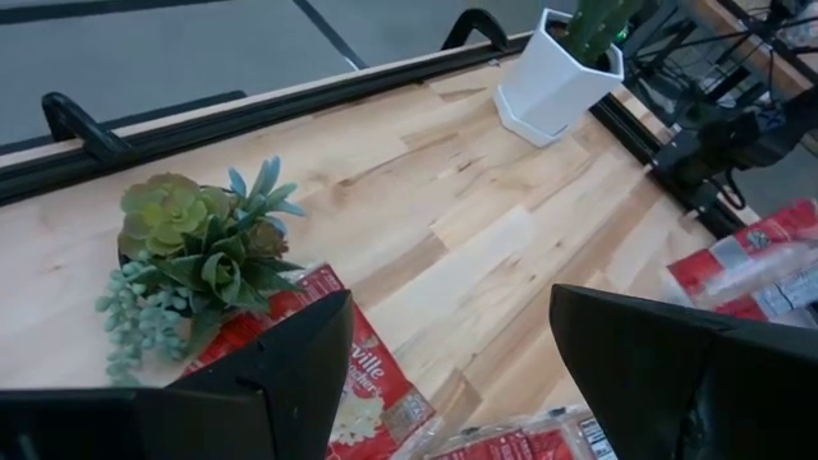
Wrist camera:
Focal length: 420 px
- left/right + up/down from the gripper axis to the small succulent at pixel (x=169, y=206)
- 17 cm to the left / 2 cm down.
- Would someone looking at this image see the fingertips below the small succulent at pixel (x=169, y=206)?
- Yes.
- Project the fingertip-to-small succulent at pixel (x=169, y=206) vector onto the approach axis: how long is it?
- Approx. 17 cm.
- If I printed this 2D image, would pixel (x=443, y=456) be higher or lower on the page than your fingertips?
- Lower.
